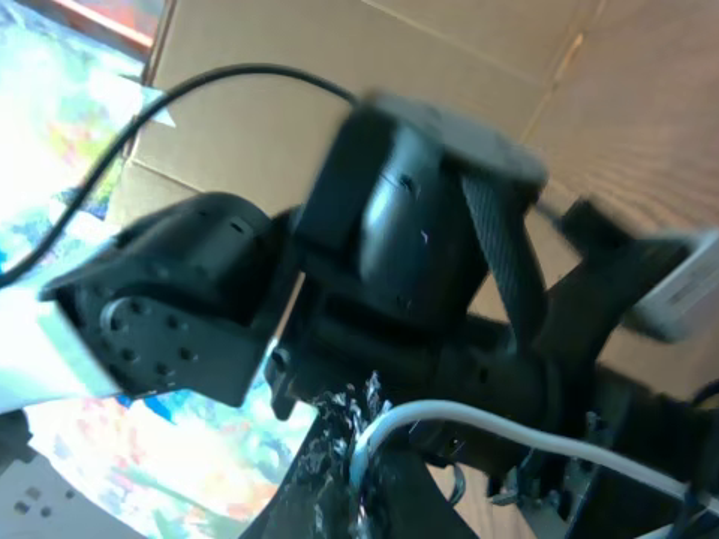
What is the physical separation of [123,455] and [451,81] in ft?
3.258

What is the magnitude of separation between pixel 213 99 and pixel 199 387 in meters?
0.710

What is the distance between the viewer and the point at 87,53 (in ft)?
2.534

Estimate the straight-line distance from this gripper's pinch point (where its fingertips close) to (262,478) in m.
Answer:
1.036

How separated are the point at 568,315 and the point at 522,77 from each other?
0.648 m

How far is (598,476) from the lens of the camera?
16.2 centimetres

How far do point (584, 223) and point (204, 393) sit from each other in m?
0.174

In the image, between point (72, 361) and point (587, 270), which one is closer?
point (72, 361)

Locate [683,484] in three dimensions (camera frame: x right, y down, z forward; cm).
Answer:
(10.8, 7.1, 16.4)

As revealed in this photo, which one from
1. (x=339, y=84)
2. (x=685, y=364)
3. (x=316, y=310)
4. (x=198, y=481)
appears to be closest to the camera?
(x=316, y=310)

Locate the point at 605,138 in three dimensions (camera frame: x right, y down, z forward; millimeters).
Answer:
(253, -135, 504)

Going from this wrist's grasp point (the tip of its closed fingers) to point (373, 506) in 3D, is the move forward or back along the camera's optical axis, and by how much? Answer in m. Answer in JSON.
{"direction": "back", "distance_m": 0.032}

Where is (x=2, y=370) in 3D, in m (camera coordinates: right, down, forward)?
(-0.148, 0.042, 0.195)

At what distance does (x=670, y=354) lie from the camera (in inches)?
11.62

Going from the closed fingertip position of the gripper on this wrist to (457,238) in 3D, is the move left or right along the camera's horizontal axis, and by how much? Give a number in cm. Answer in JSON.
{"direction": "right", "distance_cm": 3.3}

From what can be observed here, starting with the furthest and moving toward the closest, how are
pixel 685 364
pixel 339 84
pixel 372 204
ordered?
pixel 339 84, pixel 685 364, pixel 372 204

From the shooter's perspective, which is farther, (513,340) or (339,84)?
(339,84)

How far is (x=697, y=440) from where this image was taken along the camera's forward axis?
16.8 centimetres

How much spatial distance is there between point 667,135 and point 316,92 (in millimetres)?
514

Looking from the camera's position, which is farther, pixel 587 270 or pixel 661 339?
pixel 587 270

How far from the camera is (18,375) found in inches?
7.65

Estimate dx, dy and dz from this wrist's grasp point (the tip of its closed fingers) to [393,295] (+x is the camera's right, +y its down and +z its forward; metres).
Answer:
(0.014, -0.026, 0.064)

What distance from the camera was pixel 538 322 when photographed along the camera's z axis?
6.31 inches

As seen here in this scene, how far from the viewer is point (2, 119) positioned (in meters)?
0.820

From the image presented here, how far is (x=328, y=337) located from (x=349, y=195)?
0.052 metres

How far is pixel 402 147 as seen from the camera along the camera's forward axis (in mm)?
145

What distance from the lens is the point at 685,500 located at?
0.160 metres
